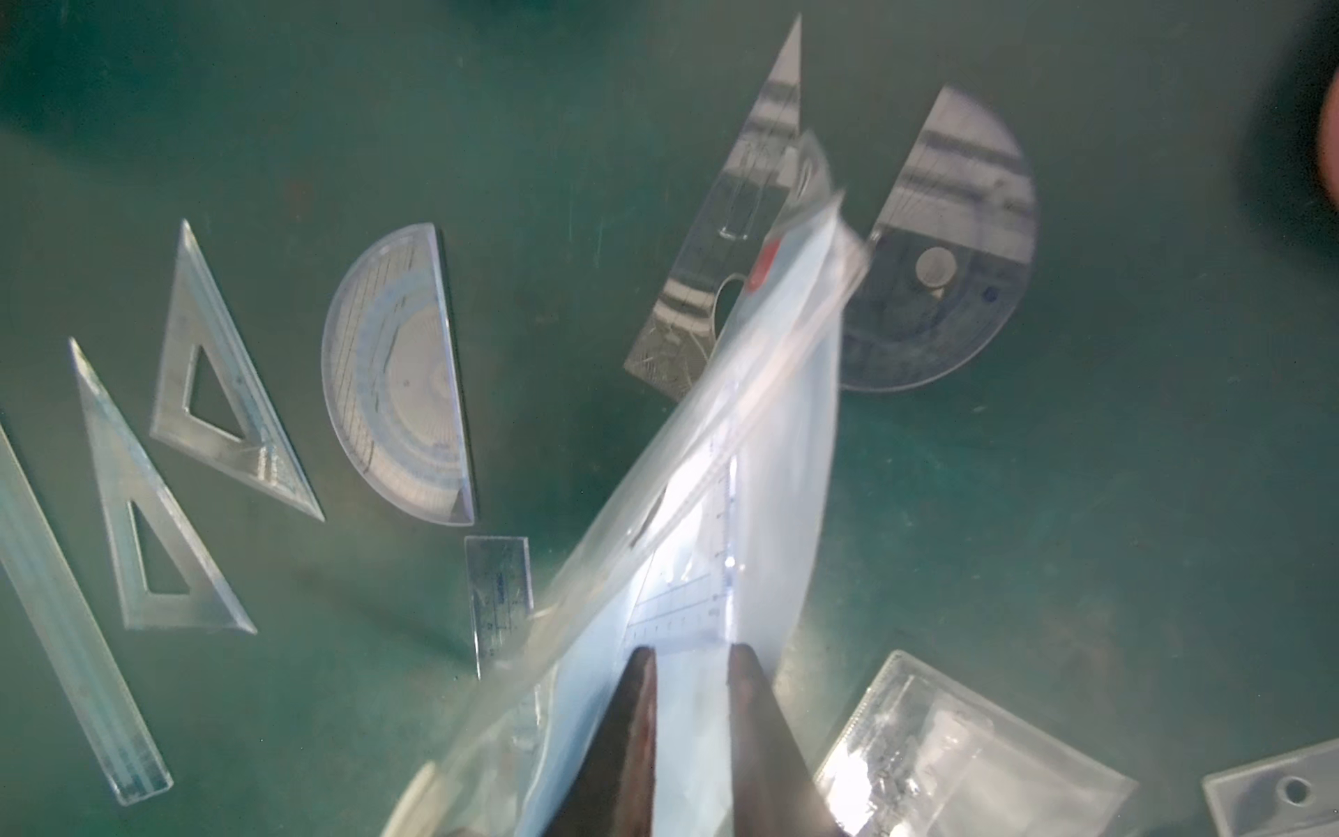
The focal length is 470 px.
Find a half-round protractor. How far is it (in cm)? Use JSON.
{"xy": [936, 298], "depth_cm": 15.0}
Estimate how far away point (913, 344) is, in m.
0.15
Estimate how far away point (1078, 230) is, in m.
0.14
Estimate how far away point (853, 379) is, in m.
0.16
